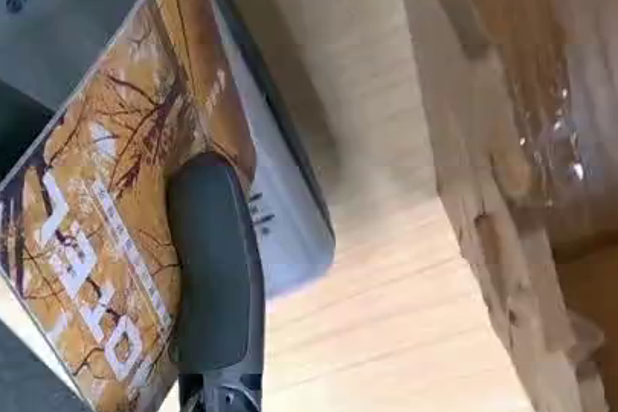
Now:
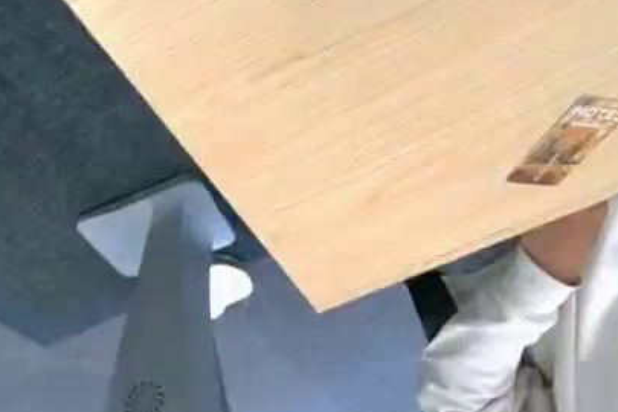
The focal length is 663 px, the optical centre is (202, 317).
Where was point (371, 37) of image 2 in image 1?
out of view
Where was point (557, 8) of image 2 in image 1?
out of view
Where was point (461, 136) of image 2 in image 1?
out of view
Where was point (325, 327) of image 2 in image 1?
out of view
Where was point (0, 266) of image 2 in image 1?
out of view
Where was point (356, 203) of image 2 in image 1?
out of view
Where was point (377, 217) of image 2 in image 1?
out of view
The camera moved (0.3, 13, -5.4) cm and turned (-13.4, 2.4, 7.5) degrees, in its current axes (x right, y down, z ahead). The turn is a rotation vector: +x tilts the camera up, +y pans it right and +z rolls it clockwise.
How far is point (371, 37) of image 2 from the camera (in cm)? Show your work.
Match in image 1: out of view, so can't triangulate
Estimated depth ~ 37.8 cm
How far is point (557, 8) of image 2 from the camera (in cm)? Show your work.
Match in image 1: out of view, so can't triangulate
Estimated depth ~ 38.6 cm
